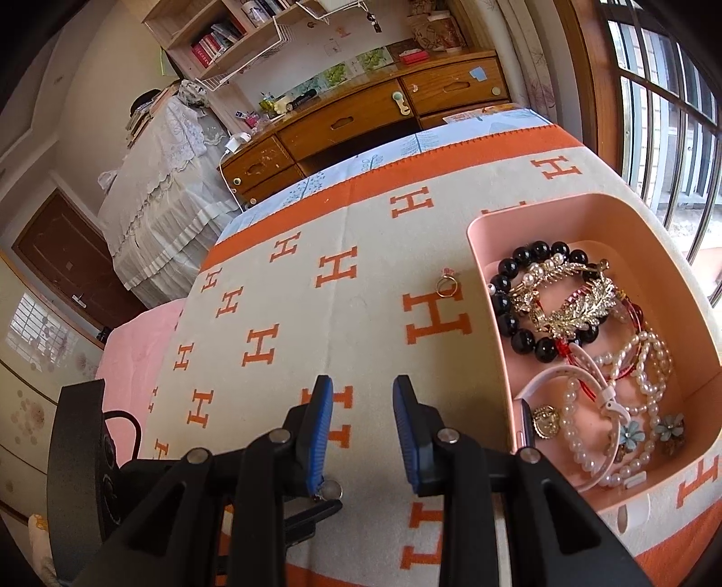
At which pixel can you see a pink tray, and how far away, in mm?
(485, 289), 131 mm

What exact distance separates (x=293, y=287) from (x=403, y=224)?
131 millimetres

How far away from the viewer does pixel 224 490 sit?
2.44 inches

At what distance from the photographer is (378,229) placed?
27.8 centimetres

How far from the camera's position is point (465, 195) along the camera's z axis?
248 millimetres

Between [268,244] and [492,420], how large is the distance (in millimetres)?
361

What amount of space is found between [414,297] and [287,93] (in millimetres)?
1491

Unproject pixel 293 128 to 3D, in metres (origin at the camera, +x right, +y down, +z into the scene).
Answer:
(-0.250, -0.668, 0.832)

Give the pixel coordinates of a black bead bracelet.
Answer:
[510,312]

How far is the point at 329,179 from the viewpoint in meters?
0.423

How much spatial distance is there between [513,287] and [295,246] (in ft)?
0.860

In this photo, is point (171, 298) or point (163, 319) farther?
point (171, 298)

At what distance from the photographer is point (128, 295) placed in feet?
7.417

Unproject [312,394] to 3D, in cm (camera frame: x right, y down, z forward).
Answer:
(-1.9, 3.3, 10.3)

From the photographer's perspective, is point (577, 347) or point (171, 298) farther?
point (171, 298)

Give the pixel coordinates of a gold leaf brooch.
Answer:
(578, 312)

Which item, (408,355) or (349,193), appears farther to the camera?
(349,193)

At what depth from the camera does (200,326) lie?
0.352 metres

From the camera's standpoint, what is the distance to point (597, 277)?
0.130 metres

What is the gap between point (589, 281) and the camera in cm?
13.1
